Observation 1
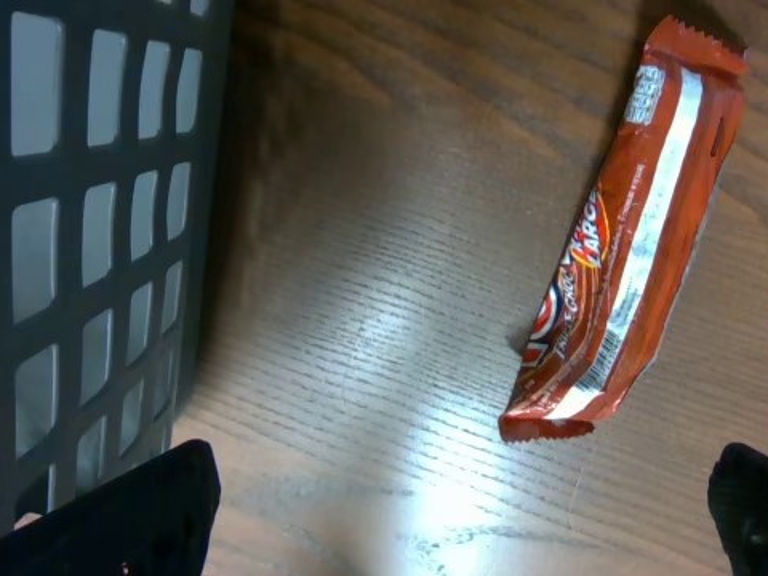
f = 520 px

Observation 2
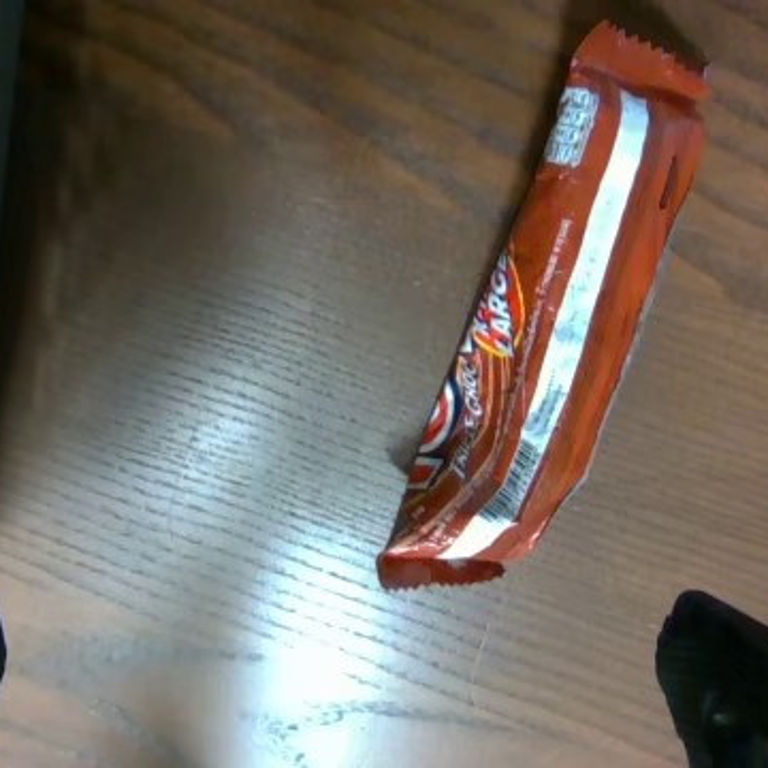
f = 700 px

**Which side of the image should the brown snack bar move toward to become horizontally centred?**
left

